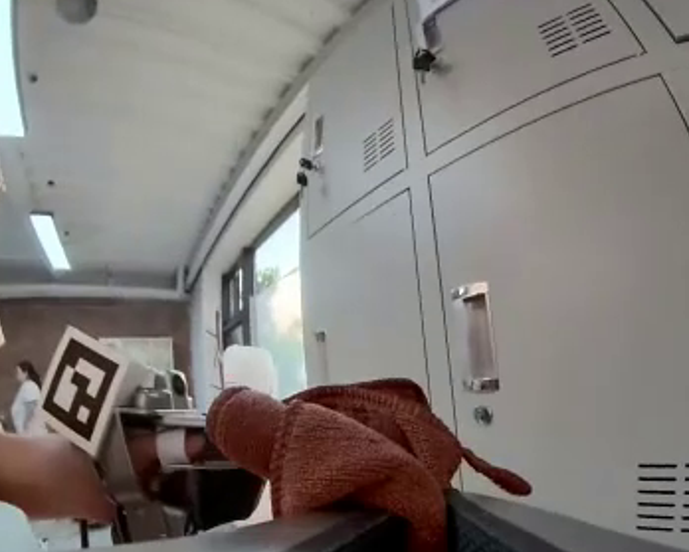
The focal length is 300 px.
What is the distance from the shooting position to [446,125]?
1.122ft

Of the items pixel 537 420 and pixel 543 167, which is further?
pixel 543 167

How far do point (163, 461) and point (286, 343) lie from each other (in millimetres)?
2409

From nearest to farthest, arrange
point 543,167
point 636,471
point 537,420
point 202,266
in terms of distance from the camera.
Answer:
point 636,471
point 537,420
point 543,167
point 202,266

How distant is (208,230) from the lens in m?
3.33

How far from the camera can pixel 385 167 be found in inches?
16.75

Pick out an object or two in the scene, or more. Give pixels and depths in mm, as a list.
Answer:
- rust-red cloth [359,450]: 88 mm

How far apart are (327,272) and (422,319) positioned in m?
0.23

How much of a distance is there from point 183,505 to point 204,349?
387.2 centimetres

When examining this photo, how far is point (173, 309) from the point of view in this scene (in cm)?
444.5

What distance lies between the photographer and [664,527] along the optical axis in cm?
8.5

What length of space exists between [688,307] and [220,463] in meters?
0.34

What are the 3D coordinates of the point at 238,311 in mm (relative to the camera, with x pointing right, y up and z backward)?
(-1271, -394, -3637)

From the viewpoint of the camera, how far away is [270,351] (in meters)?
2.81

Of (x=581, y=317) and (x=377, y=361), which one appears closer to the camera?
(x=581, y=317)

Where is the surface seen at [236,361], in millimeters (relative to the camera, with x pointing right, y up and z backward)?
(-563, -412, -1510)

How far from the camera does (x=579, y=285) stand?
0.627 feet

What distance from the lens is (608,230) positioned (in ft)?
0.58
